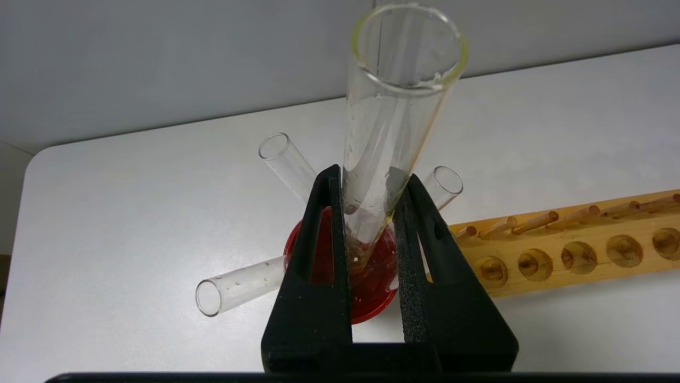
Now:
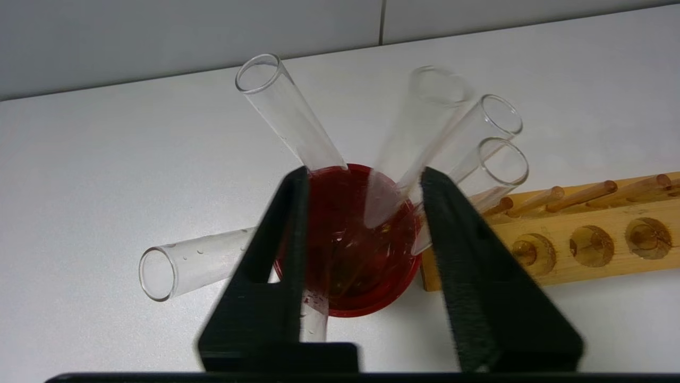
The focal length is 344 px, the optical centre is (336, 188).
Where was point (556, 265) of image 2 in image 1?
[508, 280]
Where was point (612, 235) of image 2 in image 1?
[551, 256]
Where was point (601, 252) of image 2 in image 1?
[544, 269]
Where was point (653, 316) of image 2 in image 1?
[604, 320]
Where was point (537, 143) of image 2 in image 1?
[505, 175]
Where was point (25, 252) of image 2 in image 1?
[73, 277]
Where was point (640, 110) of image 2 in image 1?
[591, 145]
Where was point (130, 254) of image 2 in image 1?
[162, 276]
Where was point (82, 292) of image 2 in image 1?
[122, 310]
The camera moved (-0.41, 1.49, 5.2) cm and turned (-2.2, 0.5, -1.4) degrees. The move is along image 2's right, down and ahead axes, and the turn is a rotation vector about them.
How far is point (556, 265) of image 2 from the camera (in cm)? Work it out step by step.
Match in image 1: (508, 280)
Lens distortion: small
Without the rotation = (508, 280) rotated by (2.2, -0.5, 1.4) degrees = (501, 270)
Disparity in x = 501 - 556 = -55 px
Pixels from centre = 501 - 336 = 165 px
Depth = (focal length · move right - pixels from centre · move ahead) / disparity = (344 · (-0.41) - 165 · 5.2) / (-55) = (-141.04 - 858) / (-55) = -999.04 / (-55) = 18.2 cm
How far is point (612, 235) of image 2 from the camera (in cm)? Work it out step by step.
Match in image 1: (551, 256)
Lens distortion: small
Without the rotation = (551, 256) rotated by (2.2, -0.5, 1.4) degrees = (544, 247)
Disparity in x = 544 - 612 = -68 px
Pixels from centre = 544 - 336 = 208 px
Depth = (focal length · move right - pixels from centre · move ahead) / disparity = (344 · (-0.41) - 208 · 5.2) / (-68) = (-141.04 - 1081.6) / (-68) = -1222.64 / (-68) = 18.0 cm
